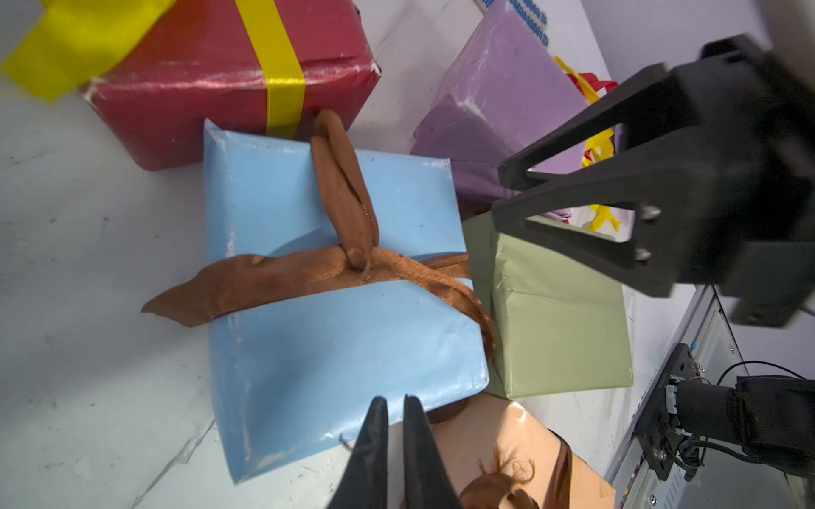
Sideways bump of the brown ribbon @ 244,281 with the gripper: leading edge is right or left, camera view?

left

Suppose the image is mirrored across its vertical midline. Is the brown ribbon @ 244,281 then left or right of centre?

right

